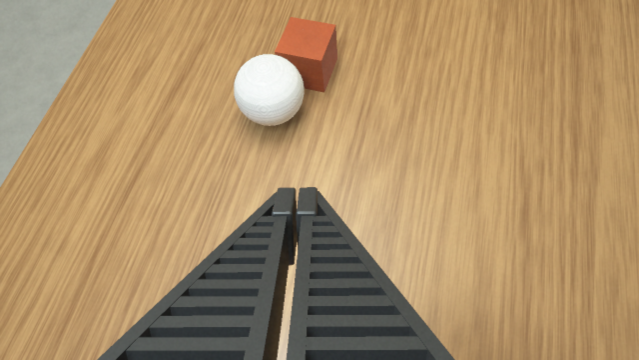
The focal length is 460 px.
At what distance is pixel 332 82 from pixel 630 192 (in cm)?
29.2

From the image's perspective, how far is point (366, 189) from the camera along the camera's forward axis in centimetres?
41.7

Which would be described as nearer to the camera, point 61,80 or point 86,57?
point 86,57

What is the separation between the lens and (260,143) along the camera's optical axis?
0.45m

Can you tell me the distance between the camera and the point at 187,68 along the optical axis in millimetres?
502

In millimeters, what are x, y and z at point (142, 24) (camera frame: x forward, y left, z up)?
(539, 210, 184)

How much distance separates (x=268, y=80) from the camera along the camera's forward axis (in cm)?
40.3

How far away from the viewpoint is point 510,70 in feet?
1.54

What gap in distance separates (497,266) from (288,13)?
0.36m

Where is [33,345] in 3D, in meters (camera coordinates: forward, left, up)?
(0.374, 0.235, -0.136)

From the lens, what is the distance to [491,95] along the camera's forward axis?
456 millimetres

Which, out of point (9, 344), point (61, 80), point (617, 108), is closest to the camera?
point (9, 344)

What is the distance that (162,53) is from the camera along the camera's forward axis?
51.5cm

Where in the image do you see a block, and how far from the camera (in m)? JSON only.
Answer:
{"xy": [310, 51], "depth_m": 0.437}

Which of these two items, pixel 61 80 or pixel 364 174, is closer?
pixel 364 174

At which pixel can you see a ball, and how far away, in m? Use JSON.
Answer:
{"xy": [269, 90], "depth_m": 0.404}

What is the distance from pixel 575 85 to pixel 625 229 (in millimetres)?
153

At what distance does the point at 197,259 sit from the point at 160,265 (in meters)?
0.03

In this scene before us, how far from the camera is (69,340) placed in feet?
1.23
